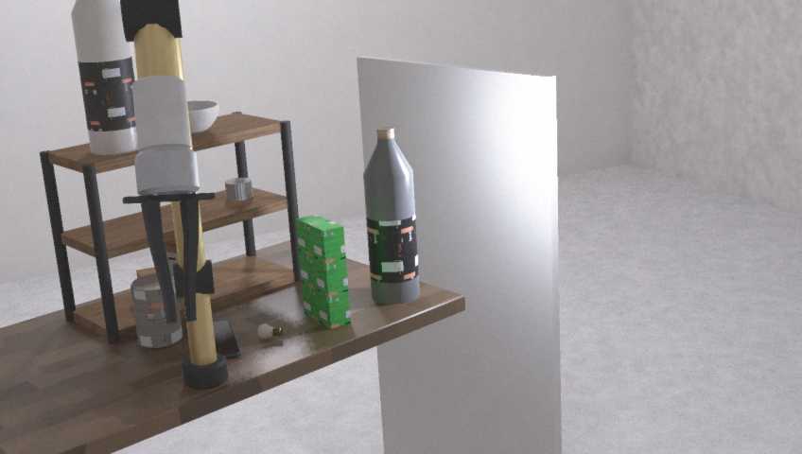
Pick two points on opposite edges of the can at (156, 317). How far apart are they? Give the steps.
Real size ≈ 12.4 cm
Edge pixels: (151, 274), (161, 348)
Size in the image = sqrt((161 - 151)^2 + (348 - 274)^2) = 75 px
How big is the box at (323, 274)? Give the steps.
Real size ≈ 18.8 cm
Edge pixels: (319, 216), (328, 326)
Size in the image = sqrt((328 - 319)^2 + (326 - 216)^2) = 110 px
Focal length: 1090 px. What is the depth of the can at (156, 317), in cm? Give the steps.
Distance = focal length * real size / size in the image = 1090 * 12.4 / 75 = 180.2 cm
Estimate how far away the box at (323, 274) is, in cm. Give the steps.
Distance = focal length * real size / size in the image = 1090 * 18.8 / 110 = 186.3 cm
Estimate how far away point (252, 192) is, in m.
2.073
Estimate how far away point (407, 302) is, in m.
1.949
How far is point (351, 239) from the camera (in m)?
4.924
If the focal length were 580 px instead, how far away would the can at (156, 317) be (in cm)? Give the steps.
Distance = focal length * real size / size in the image = 580 * 12.4 / 75 = 95.9 cm
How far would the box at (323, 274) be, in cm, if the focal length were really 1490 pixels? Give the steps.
Distance = focal length * real size / size in the image = 1490 * 18.8 / 110 = 254.7 cm
